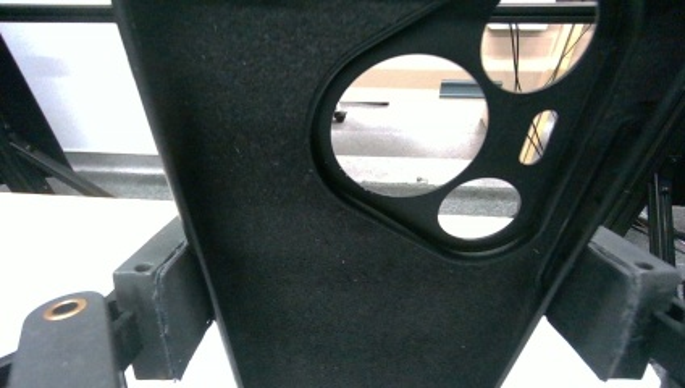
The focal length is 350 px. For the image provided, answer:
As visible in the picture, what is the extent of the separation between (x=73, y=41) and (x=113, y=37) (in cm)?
16.3

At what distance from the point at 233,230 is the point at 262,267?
1.0 cm

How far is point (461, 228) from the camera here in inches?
15.03

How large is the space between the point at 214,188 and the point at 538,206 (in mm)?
60

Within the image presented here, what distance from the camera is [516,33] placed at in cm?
107.7

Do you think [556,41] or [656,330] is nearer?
[656,330]

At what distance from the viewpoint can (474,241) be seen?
2.82 inches

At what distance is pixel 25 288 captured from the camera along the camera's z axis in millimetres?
314

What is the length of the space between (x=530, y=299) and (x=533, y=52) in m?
1.323

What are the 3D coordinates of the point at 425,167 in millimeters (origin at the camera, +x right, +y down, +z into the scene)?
(379, -123, 1574)

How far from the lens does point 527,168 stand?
0.061 metres

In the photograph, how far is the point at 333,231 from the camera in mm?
68

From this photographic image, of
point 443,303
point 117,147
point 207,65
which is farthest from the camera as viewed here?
point 117,147

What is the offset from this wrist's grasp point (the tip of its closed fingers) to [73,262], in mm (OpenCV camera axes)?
(-269, 58, 225)

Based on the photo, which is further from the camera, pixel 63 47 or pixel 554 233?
pixel 63 47

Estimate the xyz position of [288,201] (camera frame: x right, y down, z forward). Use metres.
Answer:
(-0.010, 0.001, 0.065)

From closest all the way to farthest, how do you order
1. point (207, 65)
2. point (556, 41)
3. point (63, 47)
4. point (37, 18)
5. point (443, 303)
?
point (207, 65), point (443, 303), point (37, 18), point (556, 41), point (63, 47)

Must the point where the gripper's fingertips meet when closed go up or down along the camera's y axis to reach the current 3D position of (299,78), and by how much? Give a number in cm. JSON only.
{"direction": "up", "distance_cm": 2.6}

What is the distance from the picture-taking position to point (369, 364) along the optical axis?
0.087 metres

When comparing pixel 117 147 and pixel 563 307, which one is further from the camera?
pixel 117 147

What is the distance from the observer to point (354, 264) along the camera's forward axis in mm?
72

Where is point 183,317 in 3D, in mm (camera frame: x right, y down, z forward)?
(-34, 26, 74)

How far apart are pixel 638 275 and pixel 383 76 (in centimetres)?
129.2

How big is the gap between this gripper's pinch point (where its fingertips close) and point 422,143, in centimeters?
169.4

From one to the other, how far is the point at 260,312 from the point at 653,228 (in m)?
1.326

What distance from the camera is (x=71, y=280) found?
0.319 m

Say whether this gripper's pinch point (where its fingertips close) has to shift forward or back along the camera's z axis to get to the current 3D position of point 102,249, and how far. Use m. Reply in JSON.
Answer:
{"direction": "forward", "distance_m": 0.240}
